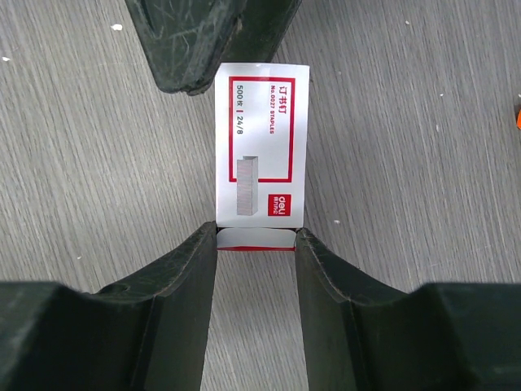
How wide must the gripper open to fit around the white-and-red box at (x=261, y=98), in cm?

roughly 3.7 centimetres

